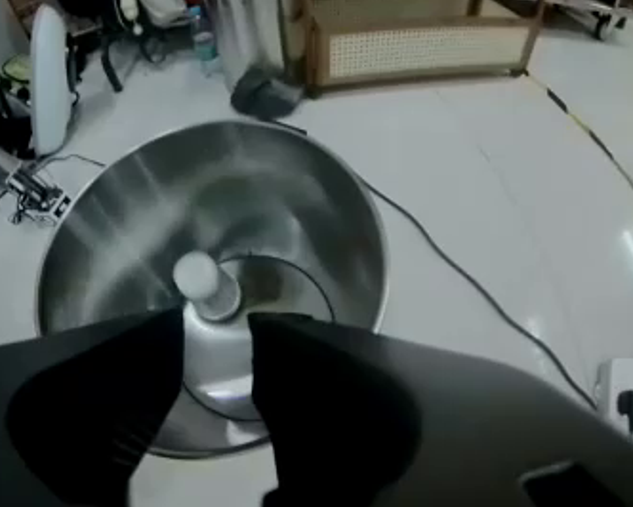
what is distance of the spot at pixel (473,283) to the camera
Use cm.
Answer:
45.7
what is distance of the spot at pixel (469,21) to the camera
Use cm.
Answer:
54.0
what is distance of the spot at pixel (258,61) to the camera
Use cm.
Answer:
57.6
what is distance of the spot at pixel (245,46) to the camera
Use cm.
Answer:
53.6
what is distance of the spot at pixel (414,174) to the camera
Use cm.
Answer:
54.5
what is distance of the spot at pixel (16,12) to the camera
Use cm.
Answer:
51.5
